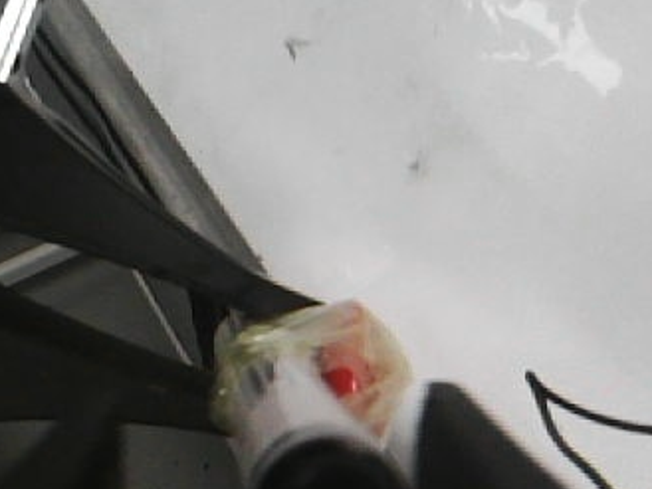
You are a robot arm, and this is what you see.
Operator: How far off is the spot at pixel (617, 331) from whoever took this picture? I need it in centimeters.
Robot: 26.2 cm
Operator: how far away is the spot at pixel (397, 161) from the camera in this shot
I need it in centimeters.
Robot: 31.0 cm
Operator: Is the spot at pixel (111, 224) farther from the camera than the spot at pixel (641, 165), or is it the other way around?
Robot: the spot at pixel (641, 165)
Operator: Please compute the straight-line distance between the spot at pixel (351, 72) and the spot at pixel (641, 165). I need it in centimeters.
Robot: 10.5 cm
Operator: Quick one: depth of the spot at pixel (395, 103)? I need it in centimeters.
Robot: 31.2 cm
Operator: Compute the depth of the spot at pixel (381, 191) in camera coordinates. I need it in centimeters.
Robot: 31.3 cm
